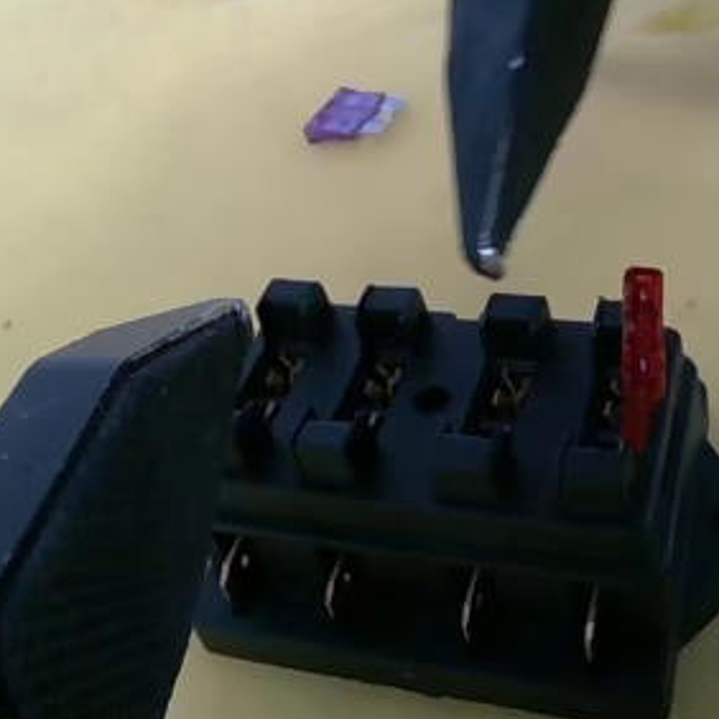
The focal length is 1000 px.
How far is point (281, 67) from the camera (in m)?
0.267
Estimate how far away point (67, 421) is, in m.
0.068
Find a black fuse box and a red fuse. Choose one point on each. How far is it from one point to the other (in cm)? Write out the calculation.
Black fuse box: at (442, 523), depth ≈ 12.1 cm
Red fuse: at (641, 281), depth ≈ 12.8 cm
Offset in the image plane ≈ 3.8 cm
Depth offset = 12.8 - 12.1 = 0.7 cm
Straight-line distance = √(offset in the image plane² + depth offset²) = √(3.8² + 0.7²) = 3.9 cm
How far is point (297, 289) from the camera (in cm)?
14.0
